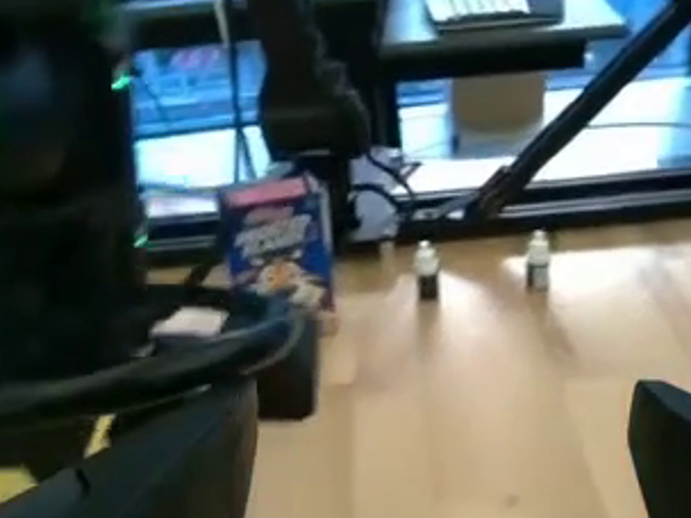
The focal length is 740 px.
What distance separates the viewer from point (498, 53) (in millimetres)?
1046

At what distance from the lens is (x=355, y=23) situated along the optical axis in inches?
41.29

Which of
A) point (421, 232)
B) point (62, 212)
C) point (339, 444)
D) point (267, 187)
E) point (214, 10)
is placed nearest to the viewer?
point (62, 212)

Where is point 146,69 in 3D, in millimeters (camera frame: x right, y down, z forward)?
(-302, -288, 1139)

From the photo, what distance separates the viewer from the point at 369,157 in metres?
0.678

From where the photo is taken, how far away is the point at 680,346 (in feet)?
1.688

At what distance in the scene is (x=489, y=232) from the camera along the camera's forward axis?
68.1 centimetres

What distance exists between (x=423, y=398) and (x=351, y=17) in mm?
700

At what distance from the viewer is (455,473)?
0.438 metres

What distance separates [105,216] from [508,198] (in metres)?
0.486

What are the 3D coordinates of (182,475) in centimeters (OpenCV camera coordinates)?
(-1.7, 2.3, 7.7)

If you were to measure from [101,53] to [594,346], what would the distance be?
0.405m

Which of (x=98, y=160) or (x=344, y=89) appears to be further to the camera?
(x=344, y=89)

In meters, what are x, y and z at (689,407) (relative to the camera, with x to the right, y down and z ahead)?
(0.044, 0.019, 0.092)

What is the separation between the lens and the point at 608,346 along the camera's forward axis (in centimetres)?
52.4

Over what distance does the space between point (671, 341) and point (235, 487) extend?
0.495 m

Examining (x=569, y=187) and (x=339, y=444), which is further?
(x=569, y=187)

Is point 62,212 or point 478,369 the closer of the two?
point 62,212

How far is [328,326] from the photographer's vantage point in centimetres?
57.3

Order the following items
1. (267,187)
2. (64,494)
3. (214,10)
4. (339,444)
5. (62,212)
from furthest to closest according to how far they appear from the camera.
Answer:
(214,10) > (267,187) > (339,444) > (62,212) > (64,494)

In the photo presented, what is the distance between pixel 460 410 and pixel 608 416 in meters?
0.095

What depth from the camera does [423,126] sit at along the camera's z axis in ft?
9.231

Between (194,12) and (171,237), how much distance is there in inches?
17.83
